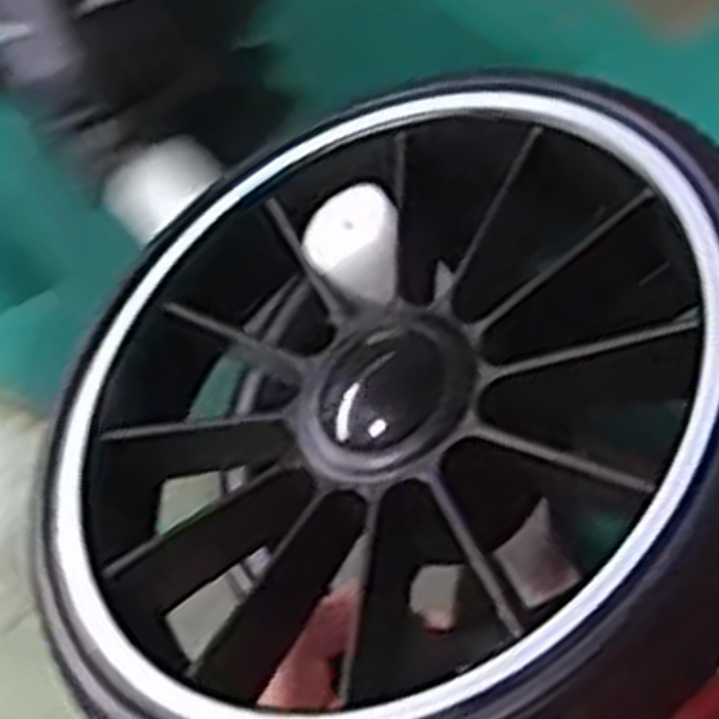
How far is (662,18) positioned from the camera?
59.9cm

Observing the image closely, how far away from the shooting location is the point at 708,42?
0.60 meters

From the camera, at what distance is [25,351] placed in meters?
0.60

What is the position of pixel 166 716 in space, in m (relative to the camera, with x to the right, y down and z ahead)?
(-0.047, 0.088, 0.357)

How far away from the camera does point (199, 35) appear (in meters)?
0.61

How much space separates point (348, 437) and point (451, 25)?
271 mm

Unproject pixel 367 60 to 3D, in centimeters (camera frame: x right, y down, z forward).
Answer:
(0.3, -13.3, 61.1)

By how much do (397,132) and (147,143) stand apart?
0.17 metres

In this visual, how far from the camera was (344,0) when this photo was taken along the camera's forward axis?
61.8 cm

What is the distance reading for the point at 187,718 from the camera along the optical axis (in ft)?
1.16

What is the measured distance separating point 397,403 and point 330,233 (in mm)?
63

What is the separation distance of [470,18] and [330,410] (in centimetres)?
26.8

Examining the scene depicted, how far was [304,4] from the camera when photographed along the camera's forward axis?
0.62 metres

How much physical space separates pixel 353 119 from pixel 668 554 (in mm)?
181

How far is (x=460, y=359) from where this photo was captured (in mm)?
388

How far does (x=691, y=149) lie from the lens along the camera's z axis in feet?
1.26

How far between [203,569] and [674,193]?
0.580 feet

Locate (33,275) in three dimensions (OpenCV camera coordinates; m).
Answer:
(-0.136, -0.036, 0.593)
